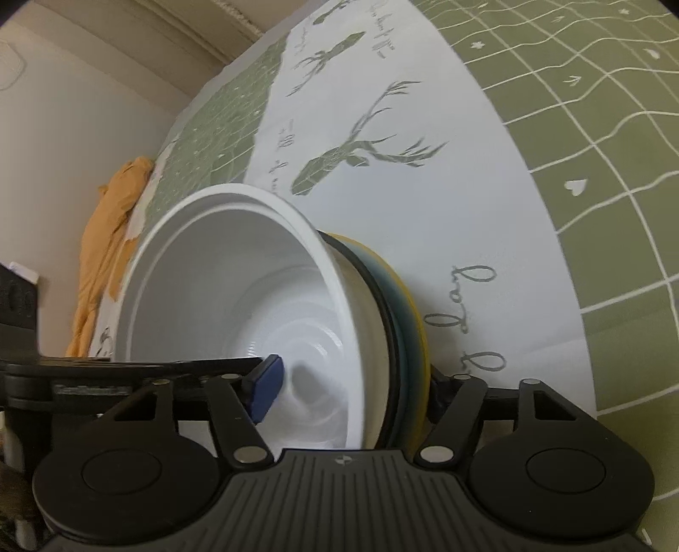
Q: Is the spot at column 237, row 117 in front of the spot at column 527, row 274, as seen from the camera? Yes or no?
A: no
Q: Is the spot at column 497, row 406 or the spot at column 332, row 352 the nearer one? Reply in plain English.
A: It's the spot at column 497, row 406.
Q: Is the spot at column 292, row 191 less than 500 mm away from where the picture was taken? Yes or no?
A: yes
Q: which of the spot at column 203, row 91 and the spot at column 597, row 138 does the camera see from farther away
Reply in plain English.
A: The spot at column 203, row 91 is farther.
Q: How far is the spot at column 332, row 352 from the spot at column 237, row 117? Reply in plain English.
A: It's about 590 mm.
